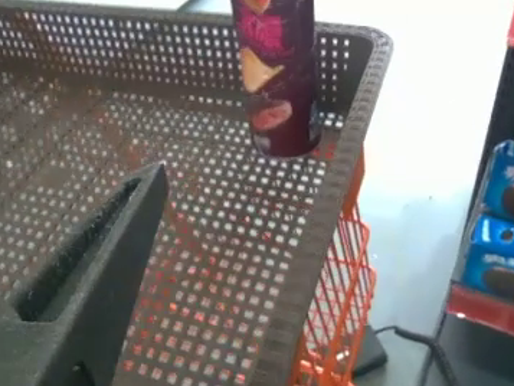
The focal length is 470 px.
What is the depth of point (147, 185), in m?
0.115
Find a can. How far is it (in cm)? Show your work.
Location: (275, 52)
Endpoints: (239, 52), (315, 45)
Apparent size = √((315 - 239)² + (52 - 45)²) = 76 px
Real size ≈ 5.6 cm
Distance = focal length · real size / apparent size = 470 · 5.6 / 76 = 34.6 cm
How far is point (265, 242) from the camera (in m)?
0.373
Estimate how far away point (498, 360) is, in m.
1.023
